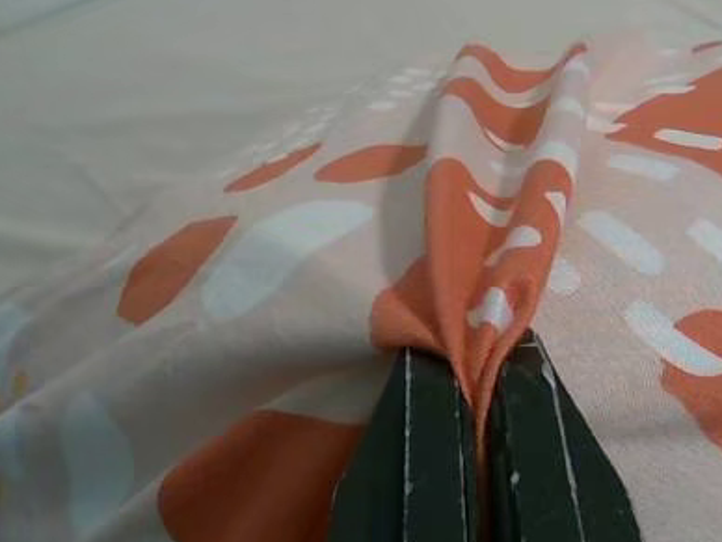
Input: Which one is more in the foreground, point <542, 105> or point <168, 405>?
Output: Point <168, 405>
Input: Depth estimate for point <494, 401>, please. [centimeters]
Output: 8.7 cm
Input: What depth does the camera see point <624, 116> at, in centimeters?
Output: 18.3 cm
Input: What's the camera's distance to point <114, 347>, in centimeters?
Output: 16.4 cm
Input: Using depth, how far is point <542, 105> from point <114, 347>, in centimeters?
Output: 11.0 cm
Input: At what distance from the camera does point <492, 135> appear, in centimeters?
Output: 16.4 cm
Input: Find out if point <521, 142> is farther than 22 cm from the camera
(yes/no)
Output: No
